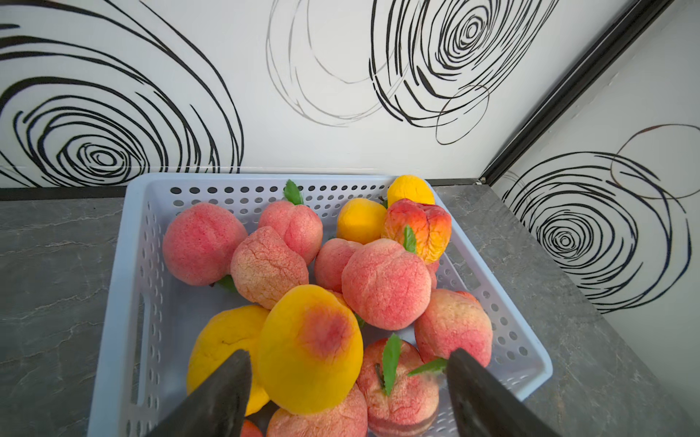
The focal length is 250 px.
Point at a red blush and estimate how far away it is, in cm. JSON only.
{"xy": [330, 331], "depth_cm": 14.6}
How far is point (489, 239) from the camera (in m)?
0.480
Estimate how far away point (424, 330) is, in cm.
21.1
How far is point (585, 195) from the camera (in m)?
0.512
